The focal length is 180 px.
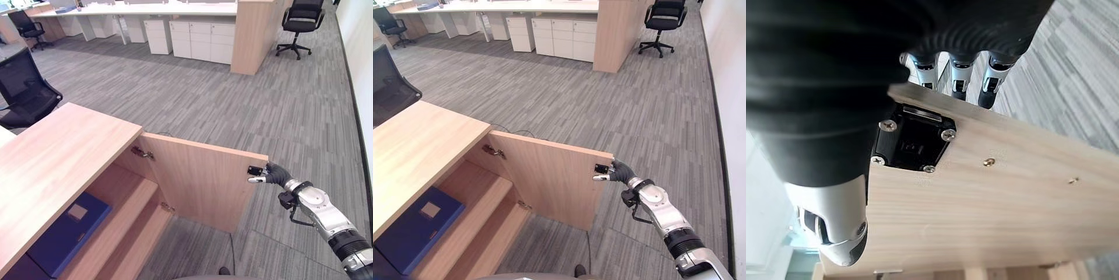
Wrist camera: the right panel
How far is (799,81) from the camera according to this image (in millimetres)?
46

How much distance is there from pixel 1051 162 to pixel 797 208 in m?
0.14

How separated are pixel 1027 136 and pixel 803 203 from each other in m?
0.11

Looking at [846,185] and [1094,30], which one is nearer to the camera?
[846,185]

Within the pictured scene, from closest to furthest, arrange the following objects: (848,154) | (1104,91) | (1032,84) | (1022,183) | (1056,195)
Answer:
(848,154) → (1022,183) → (1056,195) → (1104,91) → (1032,84)

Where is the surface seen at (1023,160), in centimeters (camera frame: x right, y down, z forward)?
(6.0, 0.7, 11.1)

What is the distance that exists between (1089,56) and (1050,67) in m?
0.16

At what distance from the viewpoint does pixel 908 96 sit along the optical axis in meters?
0.08

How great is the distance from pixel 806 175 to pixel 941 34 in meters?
0.07

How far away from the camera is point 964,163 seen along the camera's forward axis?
0.355 feet

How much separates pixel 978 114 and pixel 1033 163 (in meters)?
0.06

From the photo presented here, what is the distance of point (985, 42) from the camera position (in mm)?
80

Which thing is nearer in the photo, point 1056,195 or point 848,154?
point 848,154

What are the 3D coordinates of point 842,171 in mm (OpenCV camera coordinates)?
(-28, 8, 64)

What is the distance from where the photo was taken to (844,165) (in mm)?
63

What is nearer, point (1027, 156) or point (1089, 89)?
point (1027, 156)

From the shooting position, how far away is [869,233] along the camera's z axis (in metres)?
0.19

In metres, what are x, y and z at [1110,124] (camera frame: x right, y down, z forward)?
(0.619, -0.081, 0.602)

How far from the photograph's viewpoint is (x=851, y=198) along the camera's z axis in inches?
2.98

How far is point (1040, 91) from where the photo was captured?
0.87 meters

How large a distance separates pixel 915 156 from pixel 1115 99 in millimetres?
829

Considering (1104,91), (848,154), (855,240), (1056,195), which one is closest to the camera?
(848,154)

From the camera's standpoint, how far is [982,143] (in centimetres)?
9.7
